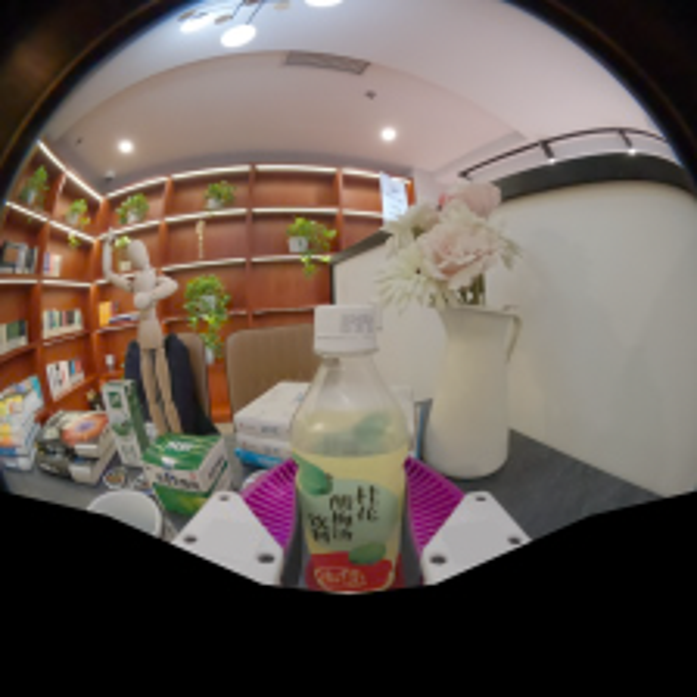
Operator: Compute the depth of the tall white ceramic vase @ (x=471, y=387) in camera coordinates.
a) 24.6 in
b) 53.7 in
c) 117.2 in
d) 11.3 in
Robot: d
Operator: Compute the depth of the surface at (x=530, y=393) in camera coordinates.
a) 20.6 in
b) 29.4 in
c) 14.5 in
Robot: c
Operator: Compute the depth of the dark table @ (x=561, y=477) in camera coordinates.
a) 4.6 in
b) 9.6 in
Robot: b
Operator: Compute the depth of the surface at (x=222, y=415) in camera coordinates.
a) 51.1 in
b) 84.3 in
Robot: b
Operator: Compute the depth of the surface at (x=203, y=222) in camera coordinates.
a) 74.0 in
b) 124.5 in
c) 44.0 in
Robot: a
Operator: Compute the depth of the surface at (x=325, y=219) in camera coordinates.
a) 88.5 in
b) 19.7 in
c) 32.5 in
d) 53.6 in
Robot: a
